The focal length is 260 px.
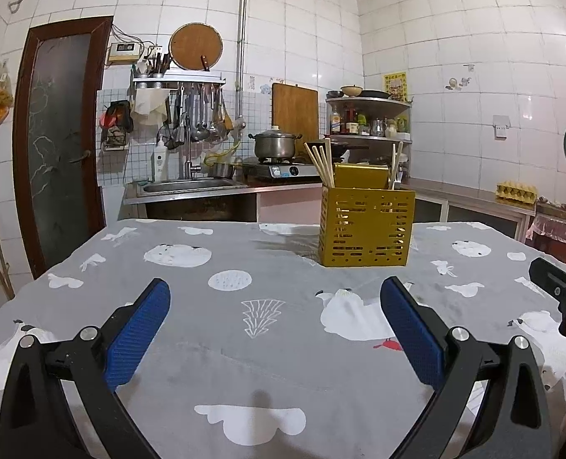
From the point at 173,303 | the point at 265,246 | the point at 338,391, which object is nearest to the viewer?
the point at 338,391

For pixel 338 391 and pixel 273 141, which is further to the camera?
pixel 273 141

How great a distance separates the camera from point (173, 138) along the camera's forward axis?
1.378 m

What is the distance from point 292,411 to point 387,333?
5.52 inches

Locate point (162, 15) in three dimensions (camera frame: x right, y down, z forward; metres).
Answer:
(-0.791, -1.393, 1.097)

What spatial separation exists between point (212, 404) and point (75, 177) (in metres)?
1.622

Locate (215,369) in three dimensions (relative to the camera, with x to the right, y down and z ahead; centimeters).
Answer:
(-5.8, 12.5, 19.7)

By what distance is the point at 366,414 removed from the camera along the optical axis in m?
0.152

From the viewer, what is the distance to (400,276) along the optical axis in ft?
1.220

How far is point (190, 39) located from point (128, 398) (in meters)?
1.820

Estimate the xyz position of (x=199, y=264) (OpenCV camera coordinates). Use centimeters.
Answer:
(-13.3, 5.8, 39.4)

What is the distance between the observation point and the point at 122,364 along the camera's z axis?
6.5 cm

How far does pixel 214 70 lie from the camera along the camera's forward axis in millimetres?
1429

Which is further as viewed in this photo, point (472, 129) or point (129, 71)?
point (472, 129)

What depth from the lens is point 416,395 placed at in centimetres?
16.1

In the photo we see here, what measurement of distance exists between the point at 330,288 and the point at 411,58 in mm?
2321

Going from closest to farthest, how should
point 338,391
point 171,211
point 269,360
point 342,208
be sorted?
point 338,391
point 269,360
point 342,208
point 171,211

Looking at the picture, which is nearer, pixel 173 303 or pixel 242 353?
pixel 242 353

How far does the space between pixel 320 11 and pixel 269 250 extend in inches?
94.80

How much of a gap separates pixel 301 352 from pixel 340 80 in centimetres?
237.0

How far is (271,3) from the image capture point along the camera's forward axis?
1459 millimetres

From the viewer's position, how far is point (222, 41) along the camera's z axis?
4.493 ft

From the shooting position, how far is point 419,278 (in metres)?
0.361
